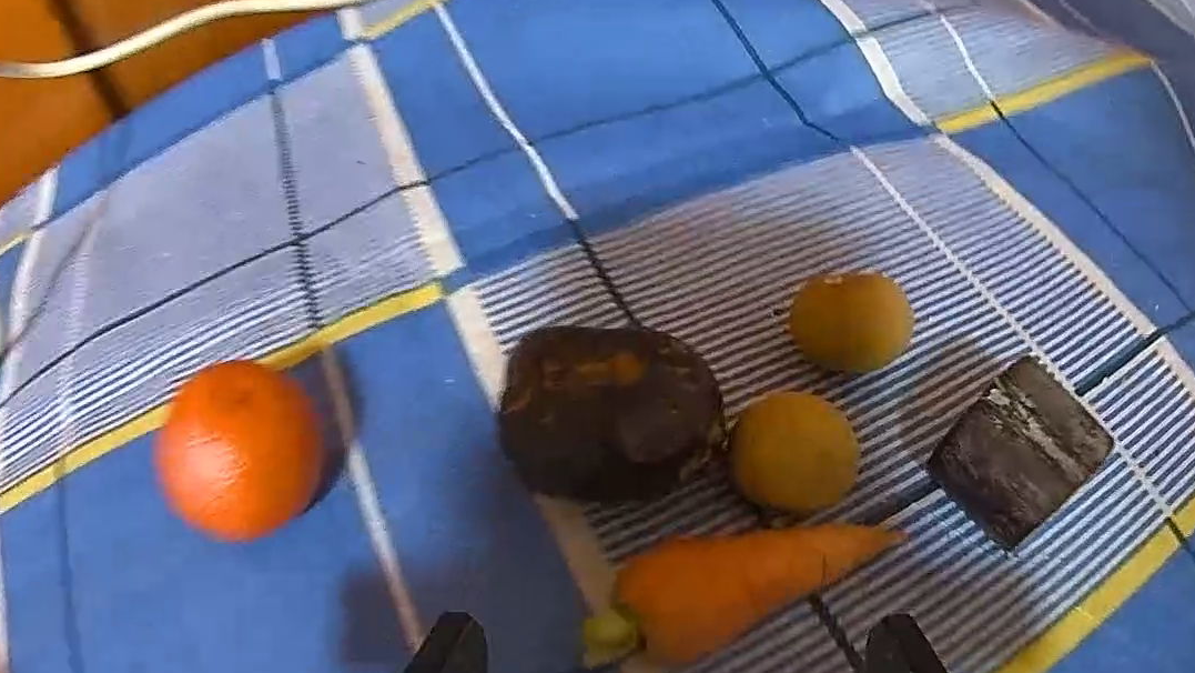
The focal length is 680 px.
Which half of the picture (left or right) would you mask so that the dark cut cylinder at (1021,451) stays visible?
Left
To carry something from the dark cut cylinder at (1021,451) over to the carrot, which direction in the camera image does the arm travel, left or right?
Left
